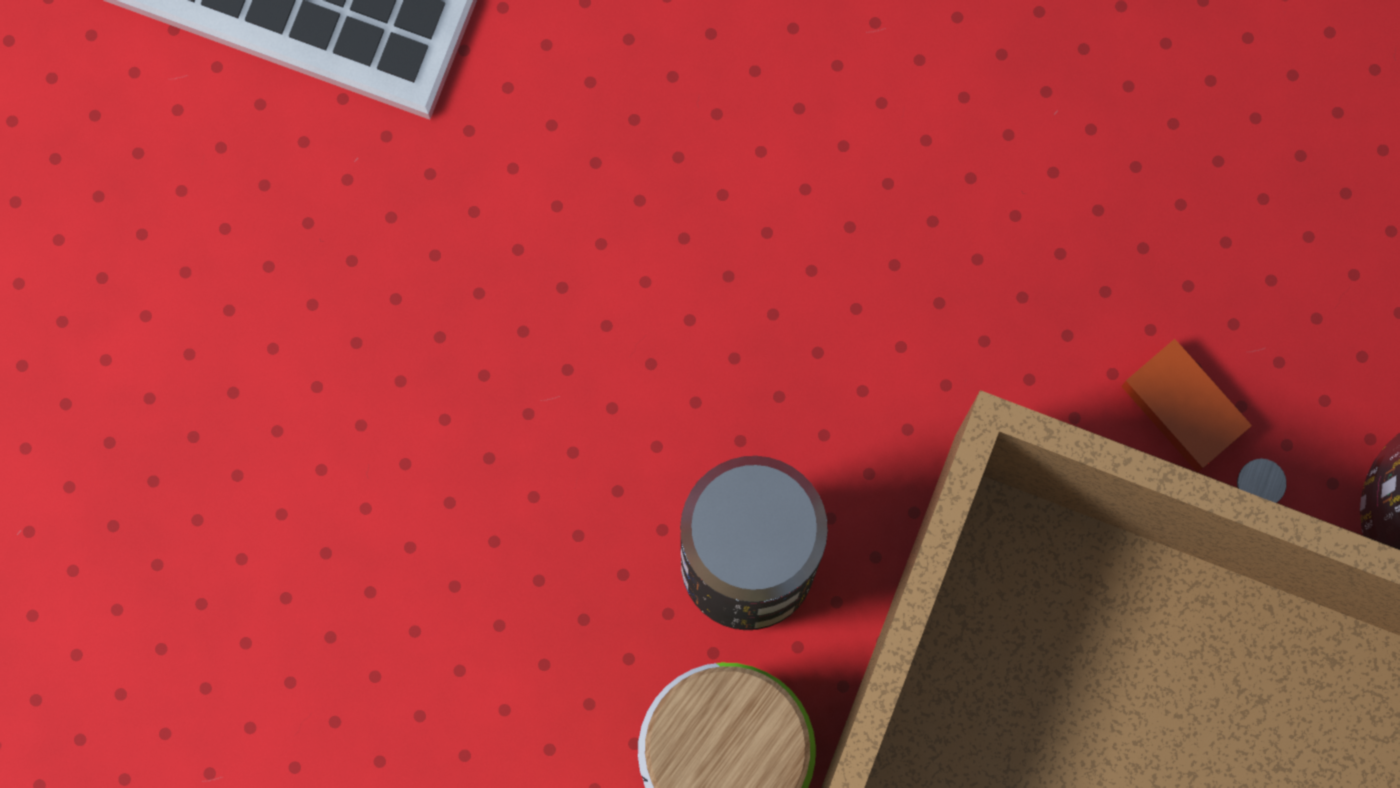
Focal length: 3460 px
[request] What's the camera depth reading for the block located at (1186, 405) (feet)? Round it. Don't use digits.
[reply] four feet
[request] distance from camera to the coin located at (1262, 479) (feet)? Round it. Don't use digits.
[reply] five feet
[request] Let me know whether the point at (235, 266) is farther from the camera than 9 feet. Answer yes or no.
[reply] no
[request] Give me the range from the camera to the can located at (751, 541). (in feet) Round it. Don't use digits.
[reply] four feet
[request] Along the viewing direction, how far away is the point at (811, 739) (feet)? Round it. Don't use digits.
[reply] four feet
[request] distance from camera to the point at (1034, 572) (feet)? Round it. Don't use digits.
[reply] five feet
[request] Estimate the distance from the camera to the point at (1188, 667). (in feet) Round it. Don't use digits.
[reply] four feet
